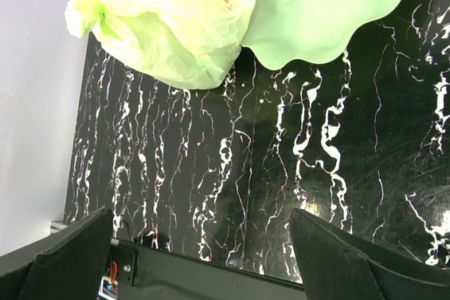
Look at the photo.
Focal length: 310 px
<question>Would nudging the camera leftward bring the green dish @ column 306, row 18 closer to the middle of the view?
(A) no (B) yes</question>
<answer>A</answer>
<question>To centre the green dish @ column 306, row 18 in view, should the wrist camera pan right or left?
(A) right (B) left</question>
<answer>A</answer>
